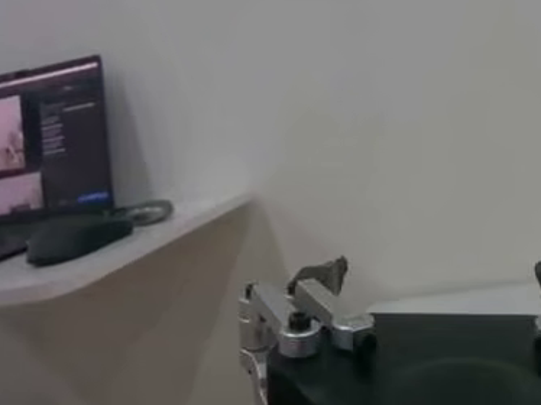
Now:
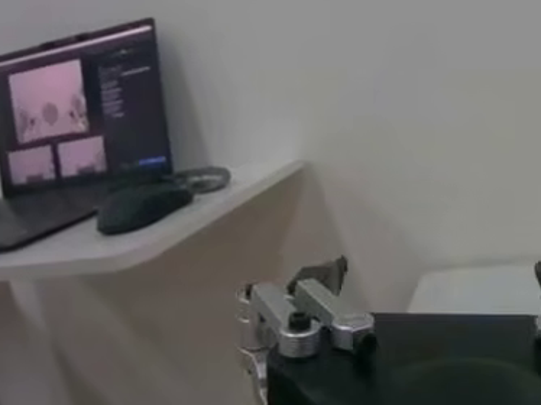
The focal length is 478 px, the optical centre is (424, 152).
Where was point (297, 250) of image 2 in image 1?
[242, 286]
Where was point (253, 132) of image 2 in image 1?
[200, 166]
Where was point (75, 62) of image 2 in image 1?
[15, 99]
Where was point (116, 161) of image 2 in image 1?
[53, 198]
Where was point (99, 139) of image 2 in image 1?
[35, 176]
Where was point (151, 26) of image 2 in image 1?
[97, 63]
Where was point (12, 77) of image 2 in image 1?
out of view
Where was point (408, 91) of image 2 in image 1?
[353, 125]
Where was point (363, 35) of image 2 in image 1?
[309, 72]
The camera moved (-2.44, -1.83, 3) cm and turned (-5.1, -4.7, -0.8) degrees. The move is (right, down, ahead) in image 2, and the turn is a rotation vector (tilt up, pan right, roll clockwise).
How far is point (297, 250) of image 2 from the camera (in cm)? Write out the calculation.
Match in image 1: (242, 286)
Lens distortion: small
Corrected for the turn = (242, 286) rotated by (5.1, 4.7, 0.8) degrees = (287, 236)
Disparity in y = 236 − 250 = -14 px
Pixels from centre = 236 − 152 = 84 px
Depth = (focal length × move down − pixels from centre × move ahead) ÷ disparity = (478 × (-1.83) − 84 × 3) ÷ (-14) = (-874.74 − 252) ÷ (-14) = -1126.74 ÷ (-14) = 80.5 cm
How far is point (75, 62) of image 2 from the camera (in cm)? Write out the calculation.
Match in image 1: (15, 99)
Lens distortion: too large to triangulate
Depth ≈ 78.3 cm
